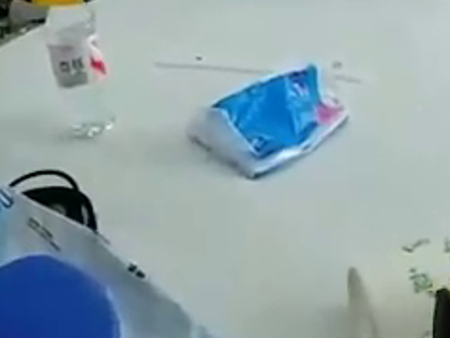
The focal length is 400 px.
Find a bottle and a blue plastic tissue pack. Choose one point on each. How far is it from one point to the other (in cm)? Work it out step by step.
Bottle: pixel (80, 71), depth ~ 41.6 cm
Blue plastic tissue pack: pixel (270, 122), depth ~ 38.3 cm
Difference in the image plane ~ 20.2 cm
Depth difference = 41.6 - 38.3 = 3.3 cm
Straight-line distance = sqrt(difference in the image plane**2 + depth difference**2) = sqrt(20.2**2 + 3.3**2) = 20.5 cm
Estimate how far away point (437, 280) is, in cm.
16.3
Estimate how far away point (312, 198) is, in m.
0.317
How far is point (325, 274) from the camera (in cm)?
24.9
